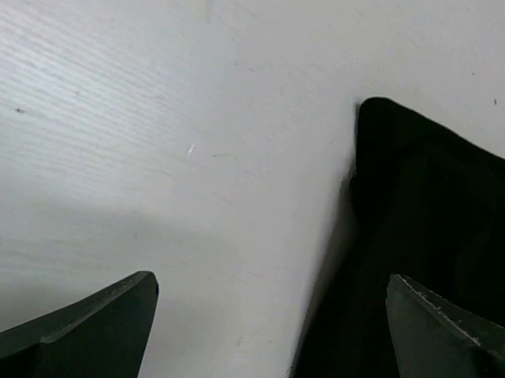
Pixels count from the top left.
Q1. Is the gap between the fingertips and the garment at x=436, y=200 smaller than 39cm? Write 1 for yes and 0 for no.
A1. 1

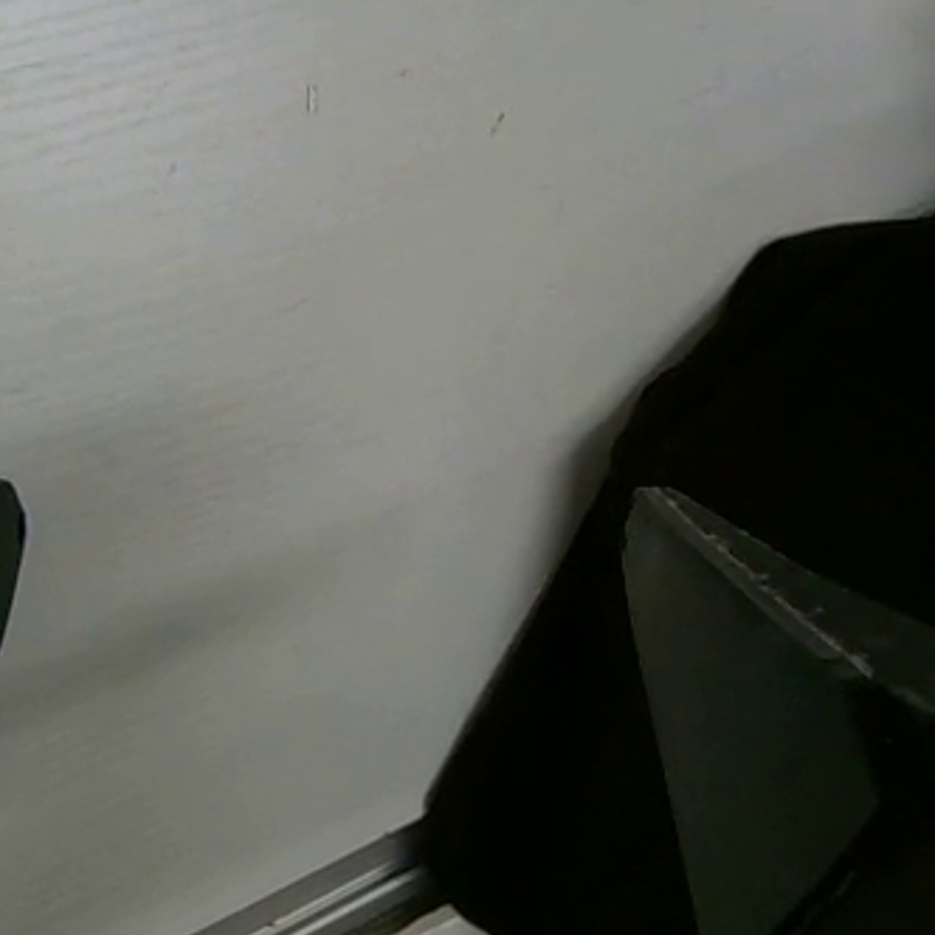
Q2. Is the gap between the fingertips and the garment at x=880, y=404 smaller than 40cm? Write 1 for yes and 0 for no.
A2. 1

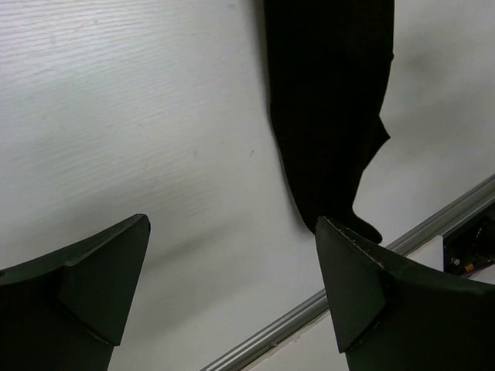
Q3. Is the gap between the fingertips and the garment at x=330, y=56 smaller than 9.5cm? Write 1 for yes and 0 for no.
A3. 0

